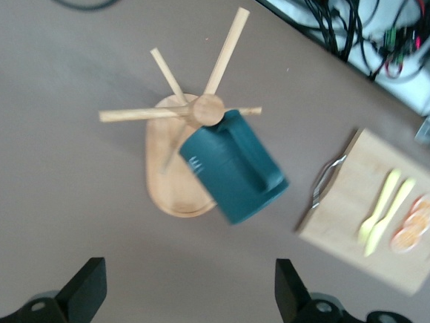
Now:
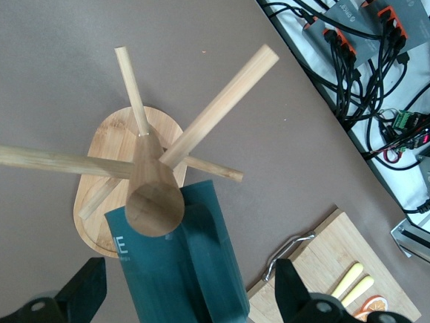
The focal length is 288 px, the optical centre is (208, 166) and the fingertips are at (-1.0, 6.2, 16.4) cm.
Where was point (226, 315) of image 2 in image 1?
[268, 169]
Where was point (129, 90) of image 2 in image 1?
[167, 76]
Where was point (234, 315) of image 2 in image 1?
[274, 170]
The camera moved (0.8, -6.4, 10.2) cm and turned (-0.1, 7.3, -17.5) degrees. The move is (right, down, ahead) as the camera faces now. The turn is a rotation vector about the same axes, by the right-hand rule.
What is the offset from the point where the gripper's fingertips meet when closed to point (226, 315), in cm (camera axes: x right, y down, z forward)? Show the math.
Same point in image 1: (268, 169)
Lens distortion: small
Corrected for the turn = (268, 169) rotated by (0.1, -7.3, 17.5) degrees = (228, 181)
Parallax in y = 181 - 315 = -134 px
Pixels from centre = 181 - 166 = 15 px
Depth = (focal length · move down - pixels from centre · move ahead) / parallax = (288 · (-6.4) - 15 · 10.2) / (-134) = (-1843.2 - 153) / (-134) = -1996.2 / (-134) = 14.9 cm
Right of the camera = (x - centre x) · depth / focal length = (226 - 208) · 14.9 / 288 = 0.9 cm
Down from the camera = (y - centre y) · depth / focal length = (315 - 166) · 14.9 / 288 = 7.7 cm
From the fingertips = (right, down, depth) - fingertips = (0.9, 7.7, 14.9) - (-1.0, 6.2, 16.4) = (1.9, 1.5, -1.5) cm
Between the fingers? maybe
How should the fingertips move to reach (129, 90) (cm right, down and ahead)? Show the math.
Same point in image 1: (167, 76)
Lens distortion: small
Corrected for the turn = (167, 76) rotated by (0.1, -7.3, 17.5) degrees = (159, 60)
Parallax in x = 159 - 129 = 30 px
Pixels from centre = 159 - 208 = -49 px
Depth = (focal length · move right - pixels from centre · move ahead) / parallax = (288 · 0.8 - (-49) · 10.2) / 30 = (230.4 - (-499.8)) / 30 = 730.2 / 30 = 24.3 cm
Right of the camera = (x - centre x) · depth / focal length = (129 - 208) · 24.3 / 288 = -6.7 cm
Down from the camera = (y - centre y) · depth / focal length = (90 - 166) · 24.3 / 288 = -6.4 cm
From the fingertips = (right, down, depth) - fingertips = (-6.7, -6.4, 24.3) - (-1.0, 6.2, 16.4) = (-5.7, -12.6, 7.9) cm
Between the fingers? no
